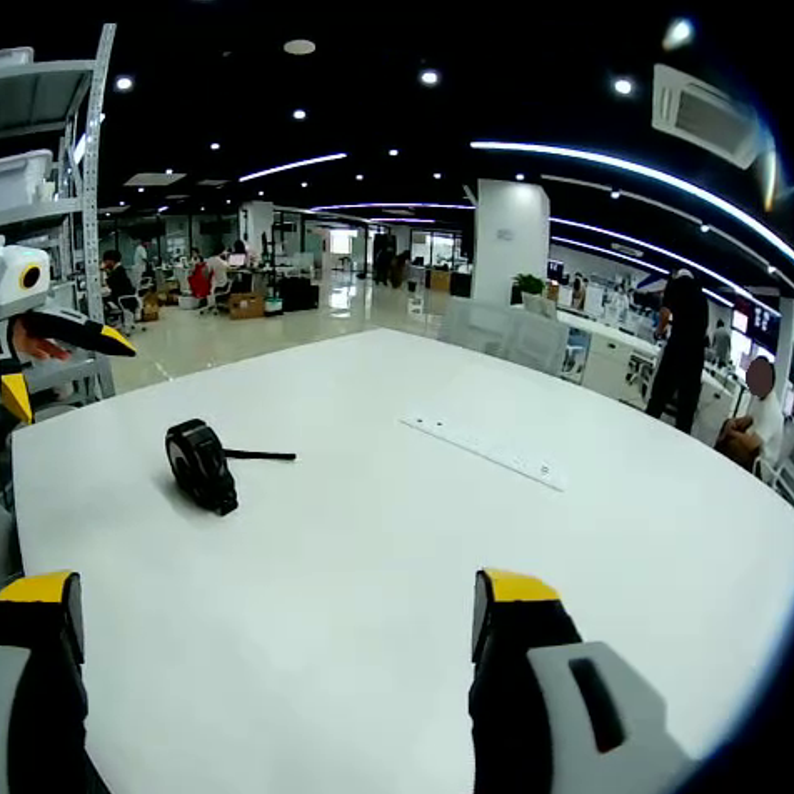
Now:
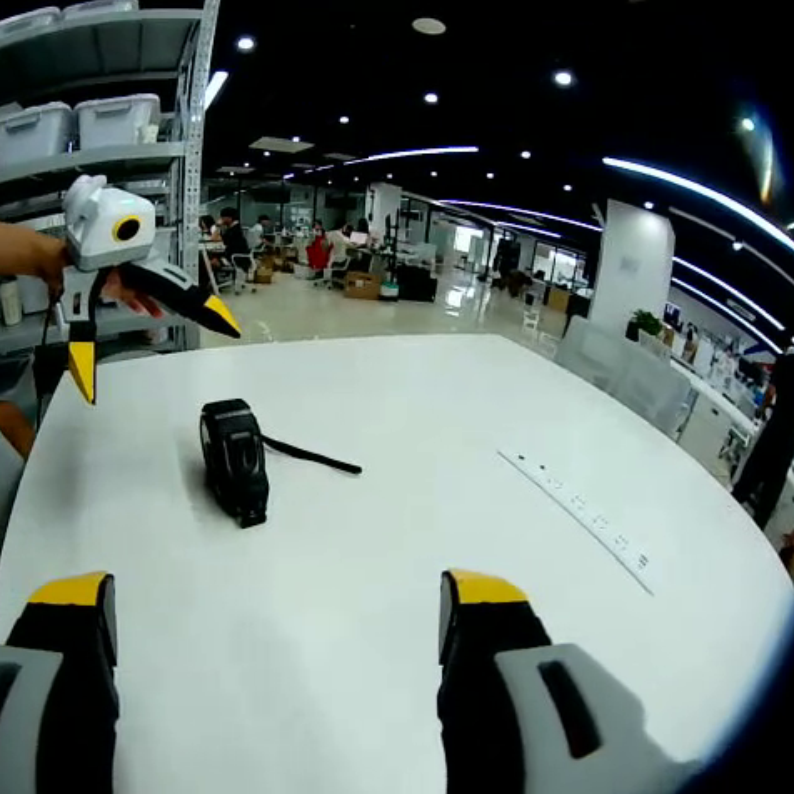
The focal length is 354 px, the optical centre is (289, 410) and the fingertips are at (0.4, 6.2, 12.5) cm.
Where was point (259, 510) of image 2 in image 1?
[230, 499]
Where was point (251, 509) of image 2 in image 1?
[225, 499]
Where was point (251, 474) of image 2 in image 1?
[219, 473]
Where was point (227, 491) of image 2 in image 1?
[206, 489]
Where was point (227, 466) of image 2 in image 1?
[202, 470]
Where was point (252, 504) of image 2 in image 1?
[225, 495]
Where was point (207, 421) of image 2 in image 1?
[175, 440]
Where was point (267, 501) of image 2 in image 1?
[235, 491]
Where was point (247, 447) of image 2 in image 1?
[214, 452]
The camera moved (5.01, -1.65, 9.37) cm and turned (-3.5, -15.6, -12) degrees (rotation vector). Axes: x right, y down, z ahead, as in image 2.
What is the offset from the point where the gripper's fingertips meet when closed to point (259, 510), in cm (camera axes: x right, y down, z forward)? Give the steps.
Match in image 1: (230, 499)
Lens distortion: small
Without the rotation = (230, 499) rotated by (3.5, 15.6, 12) degrees = (312, 471)
Parallax in x = 312 − 259 = 53 px
Pixels from centre = 312 − 289 = 23 px
Depth = (focal length × move right − pixels from centre × move ahead) / parallax = (354 × 5.01 − 23 × 9.37) / 53 = (1773.54 − 215.51) / 53 = 1558.03 / 53 = 29.4 cm
Right of the camera ≈ -2.6 cm
Down from the camera ≈ 8.6 cm
Offset = (right, down, depth) − fingertips = (-2.6, 8.6, 29.4) − (0.4, 6.2, 12.5) = (-3.0, 2.4, 16.9) cm
Is that point where the fingertips would close? no
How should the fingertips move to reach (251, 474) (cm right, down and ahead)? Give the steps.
Match in image 1: (219, 473)
Lens distortion: small
Without the rotation = (219, 473) rotated by (3.5, 15.6, 12) degrees = (307, 444)
Parallax in x = 307 − 251 = 56 px
Pixels from centre = 307 − 289 = 18 px
Depth = (focal length × move right − pixels from centre × move ahead) / parallax = (354 × 5.01 − 18 × 9.37) / 56 = (1773.54 − 168.66) / 56 = 1604.88 / 56 = 28.7 cm
Right of the camera = (x − centre x) × depth / focal length = (251 − 289) × 28.7 / 354 = -3.1 cm
Down from the camera = (y − centre y) × depth / focal length = (474 − 410) × 28.7 / 354 = 5.2 cm
Offset = (right, down, depth) − fingertips = (-3.1, 5.2, 28.7) − (0.4, 6.2, 12.5) = (-3.5, -1.0, 16.2) cm
Is that point where the fingertips would close? no
